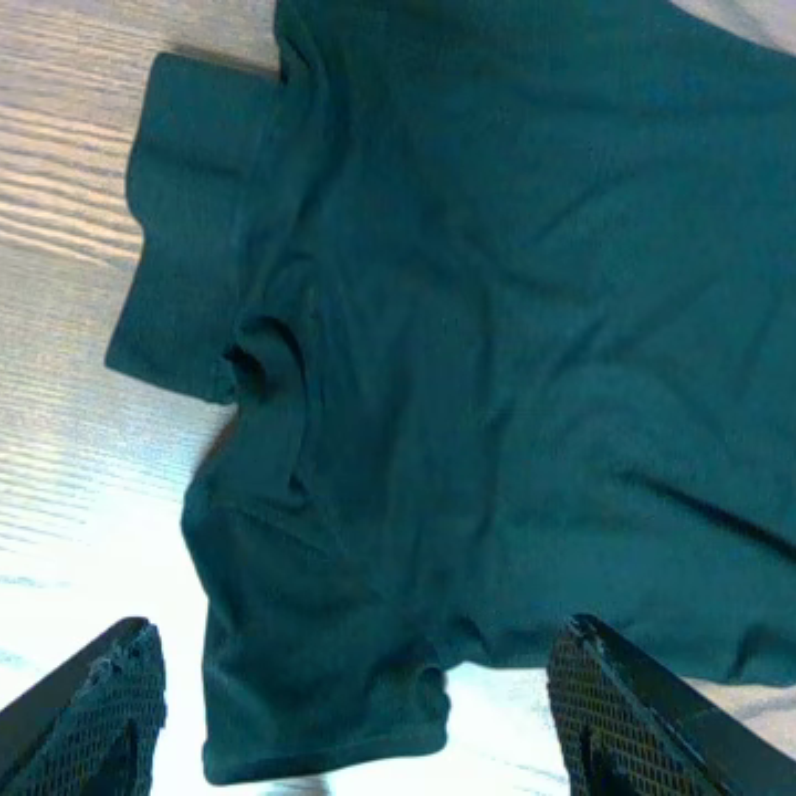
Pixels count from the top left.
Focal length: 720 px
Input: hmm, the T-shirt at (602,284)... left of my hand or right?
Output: right
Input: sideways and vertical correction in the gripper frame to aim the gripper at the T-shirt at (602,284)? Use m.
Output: 0.15 m to the right, 0.06 m down
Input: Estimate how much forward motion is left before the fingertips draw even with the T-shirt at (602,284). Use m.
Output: 0.36 m
